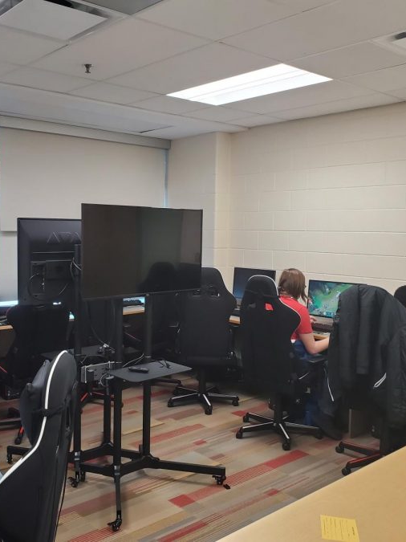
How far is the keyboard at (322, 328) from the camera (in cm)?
459.4
